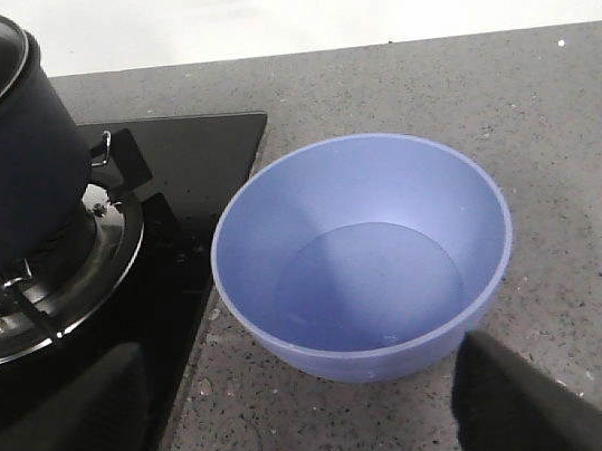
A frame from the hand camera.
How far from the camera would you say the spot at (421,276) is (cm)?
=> 31.6 cm
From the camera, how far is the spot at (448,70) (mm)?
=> 471 mm
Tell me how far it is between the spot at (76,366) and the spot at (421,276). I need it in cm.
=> 21.2 cm
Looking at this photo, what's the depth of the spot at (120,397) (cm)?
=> 9.8 cm
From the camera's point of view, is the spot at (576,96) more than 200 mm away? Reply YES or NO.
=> YES
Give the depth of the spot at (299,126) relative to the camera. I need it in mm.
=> 462 mm
